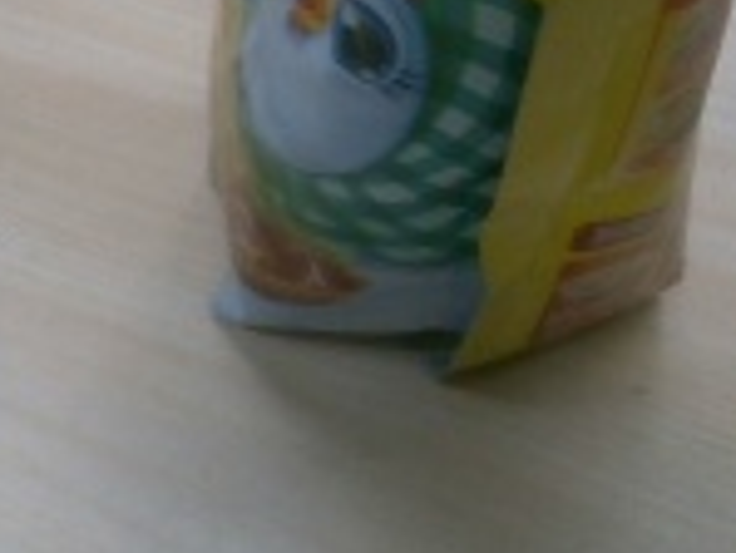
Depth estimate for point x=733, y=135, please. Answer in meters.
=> 0.219
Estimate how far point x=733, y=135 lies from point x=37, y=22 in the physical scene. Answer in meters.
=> 0.154
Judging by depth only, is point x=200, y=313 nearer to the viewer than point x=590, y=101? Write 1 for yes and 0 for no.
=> 0
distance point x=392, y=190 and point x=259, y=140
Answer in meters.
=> 0.022
